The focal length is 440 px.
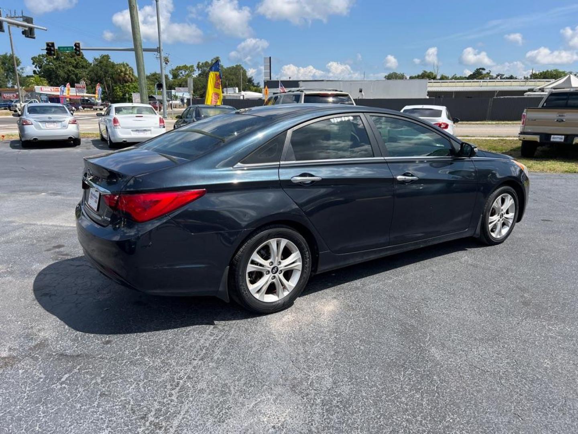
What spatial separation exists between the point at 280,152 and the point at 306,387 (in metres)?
1.75

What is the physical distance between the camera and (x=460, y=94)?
59875 mm

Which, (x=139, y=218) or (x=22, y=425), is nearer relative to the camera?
(x=22, y=425)

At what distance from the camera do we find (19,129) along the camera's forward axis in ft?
47.2

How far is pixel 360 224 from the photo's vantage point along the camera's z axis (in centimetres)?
380

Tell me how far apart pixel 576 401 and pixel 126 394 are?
101 inches

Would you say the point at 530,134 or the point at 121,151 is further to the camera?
the point at 530,134

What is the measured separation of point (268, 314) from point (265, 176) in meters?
1.10

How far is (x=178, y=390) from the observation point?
8.32ft

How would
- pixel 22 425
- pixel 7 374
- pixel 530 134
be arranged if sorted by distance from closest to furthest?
pixel 22 425, pixel 7 374, pixel 530 134

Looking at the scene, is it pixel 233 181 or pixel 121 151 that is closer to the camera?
pixel 233 181

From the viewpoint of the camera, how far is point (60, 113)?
14891 millimetres

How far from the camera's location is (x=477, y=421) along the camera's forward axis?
2324mm

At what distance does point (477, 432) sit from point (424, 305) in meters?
1.45

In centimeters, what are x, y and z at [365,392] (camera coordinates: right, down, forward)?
(45, 102, 254)

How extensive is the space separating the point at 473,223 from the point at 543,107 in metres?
10.2

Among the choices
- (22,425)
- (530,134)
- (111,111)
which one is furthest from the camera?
(111,111)

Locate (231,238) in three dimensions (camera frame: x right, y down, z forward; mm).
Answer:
(-407, 156, 3100)

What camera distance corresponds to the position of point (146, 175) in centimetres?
299

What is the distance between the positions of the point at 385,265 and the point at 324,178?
4.79ft

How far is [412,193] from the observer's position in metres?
4.09

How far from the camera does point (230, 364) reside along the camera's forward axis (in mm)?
2791

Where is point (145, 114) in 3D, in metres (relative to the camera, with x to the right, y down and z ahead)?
(-4.79, -3.42, 14.50)
